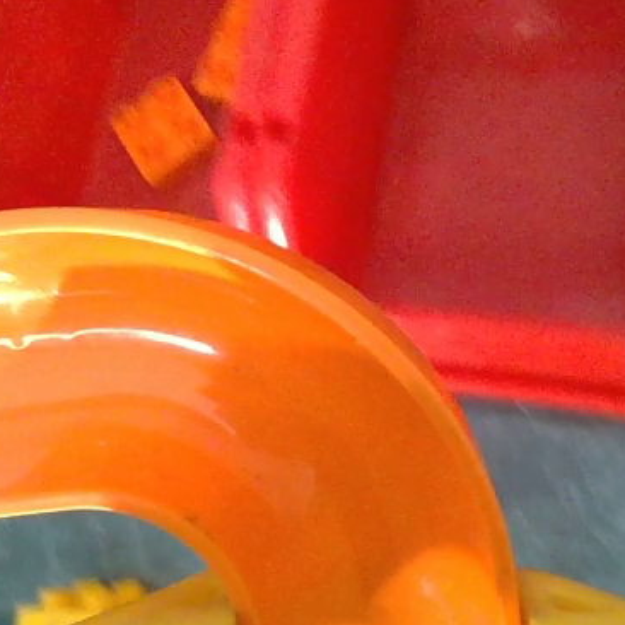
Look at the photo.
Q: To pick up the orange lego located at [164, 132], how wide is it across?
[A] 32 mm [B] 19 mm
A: A
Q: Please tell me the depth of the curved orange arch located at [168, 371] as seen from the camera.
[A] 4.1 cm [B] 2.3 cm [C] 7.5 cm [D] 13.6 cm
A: C
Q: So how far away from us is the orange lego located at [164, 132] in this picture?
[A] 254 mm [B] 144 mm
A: A
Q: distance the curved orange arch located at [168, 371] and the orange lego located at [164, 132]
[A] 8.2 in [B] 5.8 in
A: A
